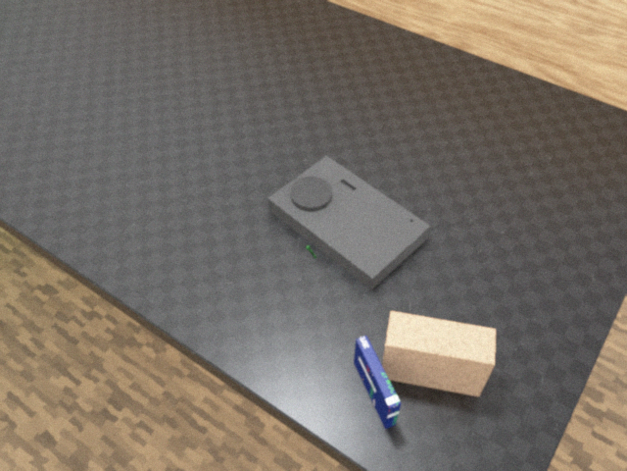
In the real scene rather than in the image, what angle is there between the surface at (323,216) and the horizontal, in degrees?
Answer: Roughly 0°.
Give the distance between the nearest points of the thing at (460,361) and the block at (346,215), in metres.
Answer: Roughly 0.071 metres.
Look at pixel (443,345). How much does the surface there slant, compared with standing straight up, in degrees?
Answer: Roughly 90°.
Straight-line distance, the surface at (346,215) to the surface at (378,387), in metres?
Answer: Roughly 0.233 metres.
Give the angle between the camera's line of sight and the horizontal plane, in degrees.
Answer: Roughly 52°.
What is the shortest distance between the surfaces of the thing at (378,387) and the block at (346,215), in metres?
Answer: Roughly 0.087 metres.
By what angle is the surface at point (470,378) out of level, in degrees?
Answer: Roughly 90°.
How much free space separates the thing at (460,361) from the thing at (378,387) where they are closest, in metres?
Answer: Roughly 0.007 metres.
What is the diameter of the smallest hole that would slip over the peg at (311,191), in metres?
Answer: Roughly 0.051 metres.
